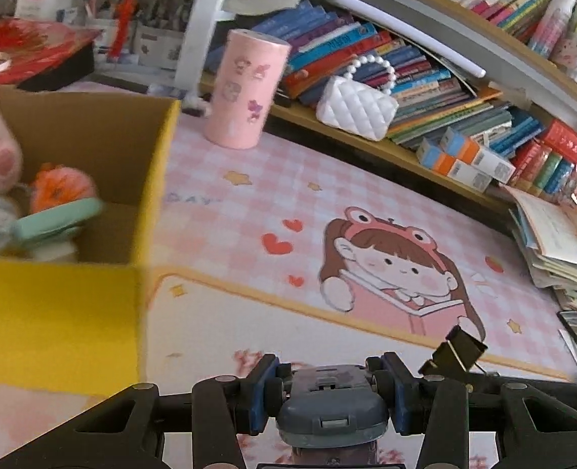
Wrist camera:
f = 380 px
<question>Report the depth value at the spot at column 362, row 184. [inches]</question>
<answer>23.4 in.</answer>
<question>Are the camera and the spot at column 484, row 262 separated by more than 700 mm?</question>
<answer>No.</answer>
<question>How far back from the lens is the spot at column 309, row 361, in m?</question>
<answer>0.291 m.</answer>
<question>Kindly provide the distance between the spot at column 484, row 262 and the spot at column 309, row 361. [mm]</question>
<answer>384 mm.</answer>
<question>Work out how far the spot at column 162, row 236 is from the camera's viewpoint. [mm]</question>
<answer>352 mm.</answer>
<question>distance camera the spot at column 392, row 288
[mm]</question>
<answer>402 mm.</answer>
